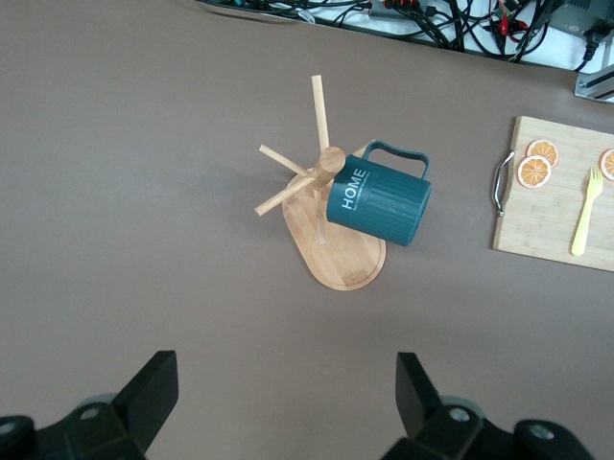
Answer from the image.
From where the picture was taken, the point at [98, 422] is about 10.2 centimeters away.
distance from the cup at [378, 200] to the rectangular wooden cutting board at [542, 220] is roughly 42.4 centimeters
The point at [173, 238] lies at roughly 61.8 centimeters from the camera.
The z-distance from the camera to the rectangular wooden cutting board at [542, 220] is 64.8 centimeters.
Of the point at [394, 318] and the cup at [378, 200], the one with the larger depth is the point at [394, 318].
